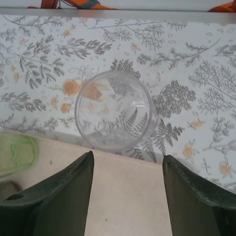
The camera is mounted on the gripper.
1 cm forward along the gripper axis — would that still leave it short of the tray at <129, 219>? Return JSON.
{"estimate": true}
